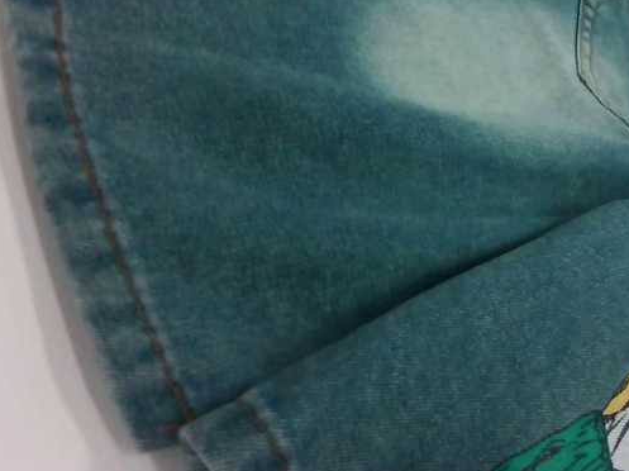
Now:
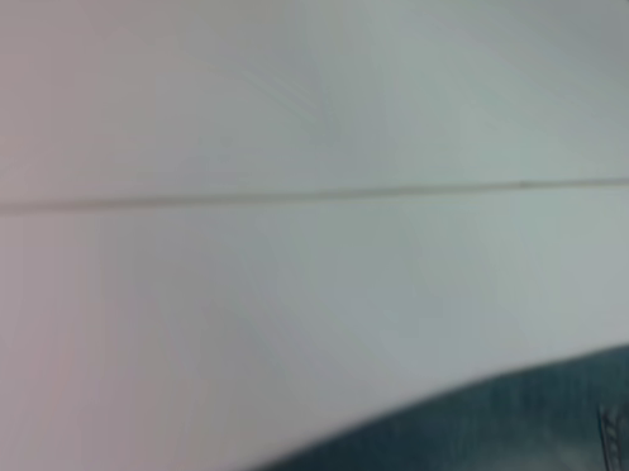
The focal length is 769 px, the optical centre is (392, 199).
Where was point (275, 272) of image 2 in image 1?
out of view
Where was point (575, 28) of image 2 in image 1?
out of view
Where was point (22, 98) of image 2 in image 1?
out of view
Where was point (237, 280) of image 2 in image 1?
out of view
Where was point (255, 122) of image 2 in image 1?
out of view
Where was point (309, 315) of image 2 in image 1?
out of view
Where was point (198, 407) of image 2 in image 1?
out of view
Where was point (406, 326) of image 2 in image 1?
out of view
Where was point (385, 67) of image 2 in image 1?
out of view
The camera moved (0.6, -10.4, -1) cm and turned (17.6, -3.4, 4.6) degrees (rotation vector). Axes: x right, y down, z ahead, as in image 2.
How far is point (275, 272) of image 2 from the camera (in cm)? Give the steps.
Same point in image 1: out of view, so can't triangulate
Estimated depth ≈ 37.2 cm
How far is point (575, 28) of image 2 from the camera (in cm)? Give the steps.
Same point in image 1: out of view, so can't triangulate
Estimated depth ≈ 79.8 cm
